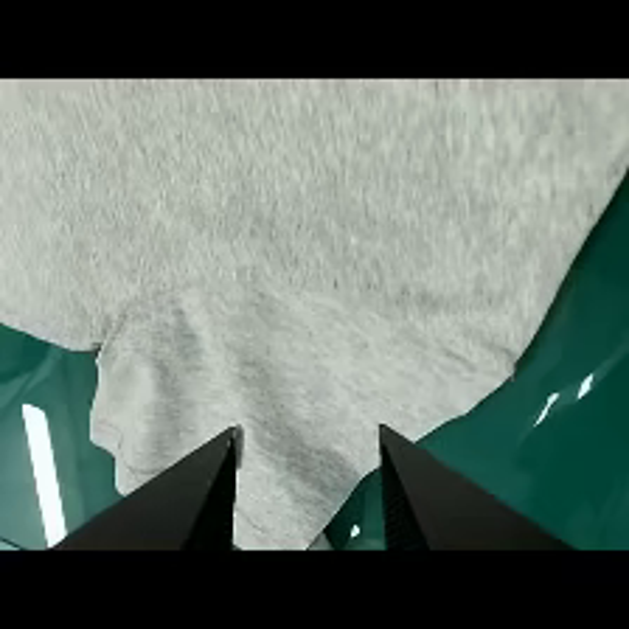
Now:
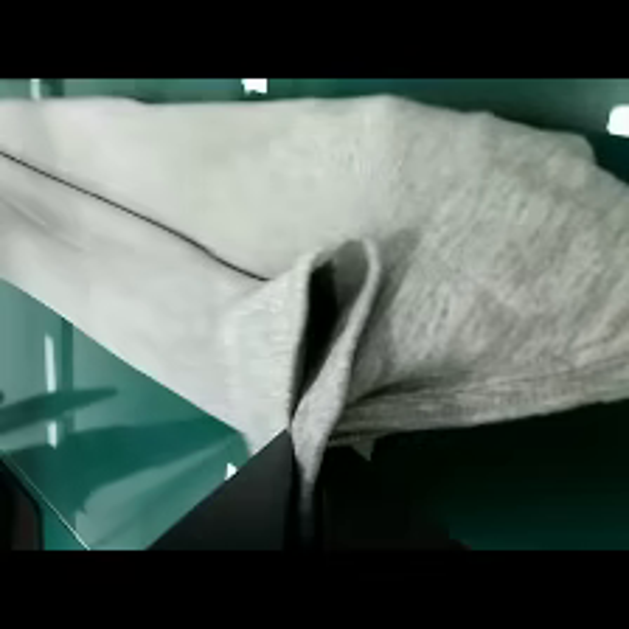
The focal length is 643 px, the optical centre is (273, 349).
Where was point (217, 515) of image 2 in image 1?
on the gripper
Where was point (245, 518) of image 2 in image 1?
on the gripper
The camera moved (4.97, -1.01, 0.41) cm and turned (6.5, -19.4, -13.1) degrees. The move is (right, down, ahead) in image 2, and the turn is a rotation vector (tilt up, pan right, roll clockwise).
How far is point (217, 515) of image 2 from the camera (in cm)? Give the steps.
Match in image 1: it moves with the camera, so can't triangulate
Depth by eye ≈ 11.6 cm
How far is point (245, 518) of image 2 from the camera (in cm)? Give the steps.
Match in image 1: it moves with the camera, so can't triangulate
Depth by eye ≈ 11.5 cm
